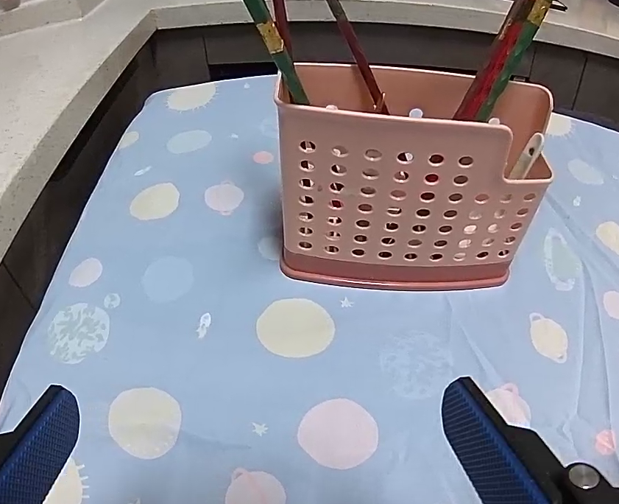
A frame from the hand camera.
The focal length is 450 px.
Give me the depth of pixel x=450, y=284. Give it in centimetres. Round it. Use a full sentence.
Relative to the camera, pixel x=450, y=284 sits at a depth of 33 centimetres.
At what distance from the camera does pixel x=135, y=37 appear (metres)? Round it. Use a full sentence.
Pixel x=135, y=37 is at a depth of 0.58 metres.
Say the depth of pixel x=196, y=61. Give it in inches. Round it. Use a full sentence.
From the viewpoint of this photo, pixel x=196, y=61 is 28 inches away.
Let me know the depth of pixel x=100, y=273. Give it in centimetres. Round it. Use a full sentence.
From the viewpoint of this photo, pixel x=100, y=273 is 33 centimetres away.
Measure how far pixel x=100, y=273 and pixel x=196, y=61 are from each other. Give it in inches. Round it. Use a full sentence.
Taking depth into account, pixel x=100, y=273 and pixel x=196, y=61 are 21 inches apart.
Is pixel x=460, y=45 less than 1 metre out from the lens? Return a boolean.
True
